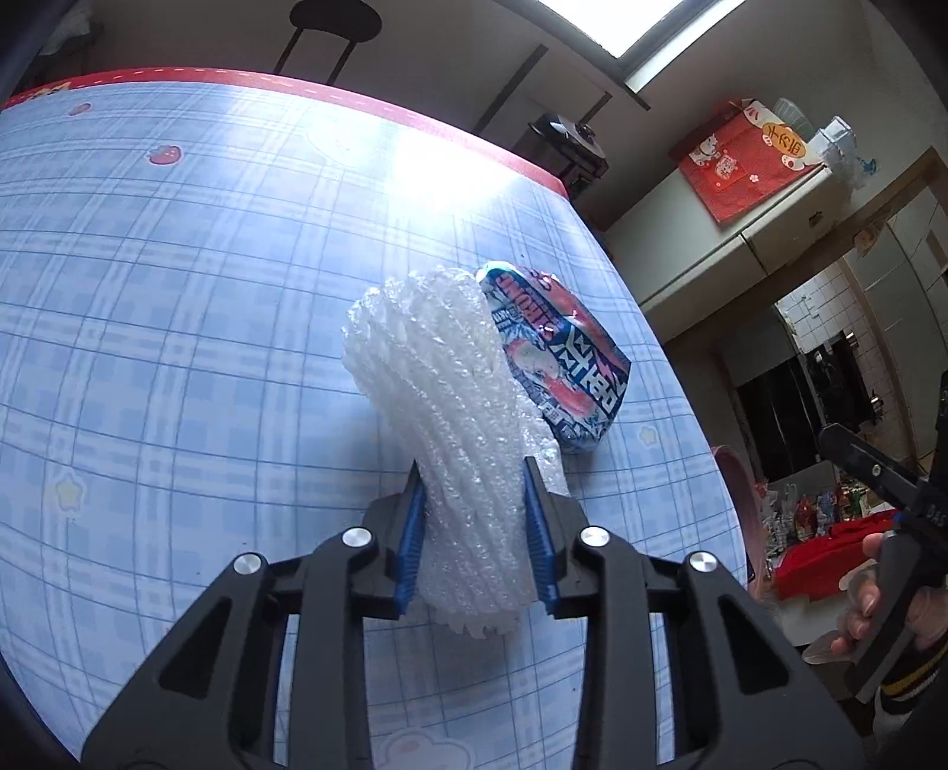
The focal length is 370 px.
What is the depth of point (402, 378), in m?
0.106
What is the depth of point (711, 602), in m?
0.051
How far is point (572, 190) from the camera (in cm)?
97.8
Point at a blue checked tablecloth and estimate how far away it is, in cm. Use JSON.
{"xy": [178, 308], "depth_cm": 12.1}
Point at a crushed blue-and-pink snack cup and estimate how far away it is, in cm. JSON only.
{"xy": [563, 368], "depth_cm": 19.4}
